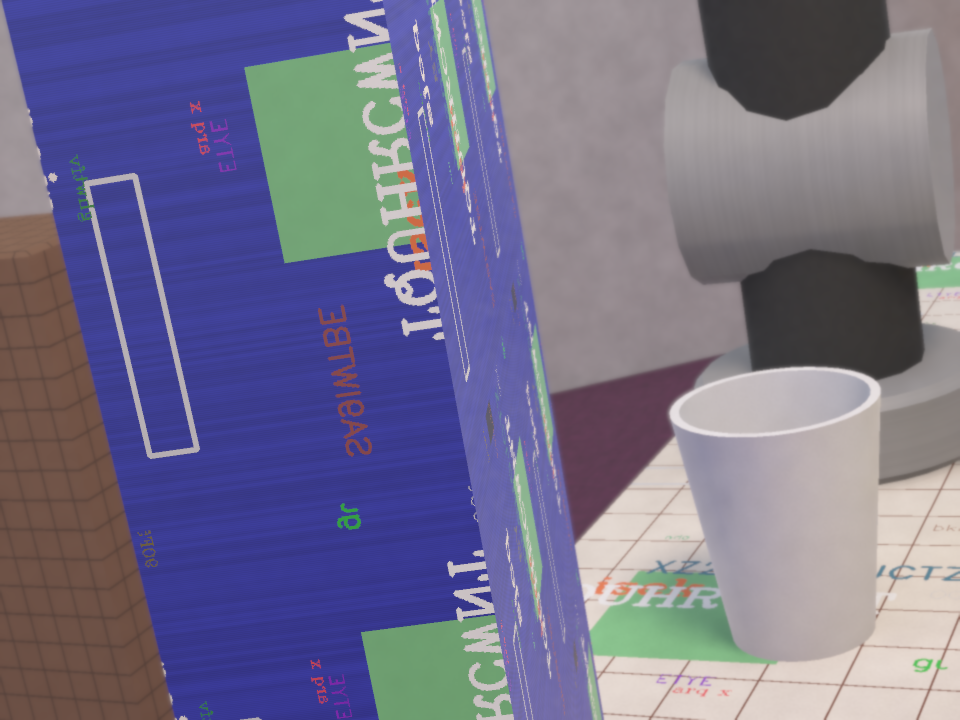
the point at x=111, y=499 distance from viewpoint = 132.1 cm.
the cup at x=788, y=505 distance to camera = 51.7 cm.
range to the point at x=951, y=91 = 330.8 cm.
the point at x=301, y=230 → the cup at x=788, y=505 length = 28.9 cm.
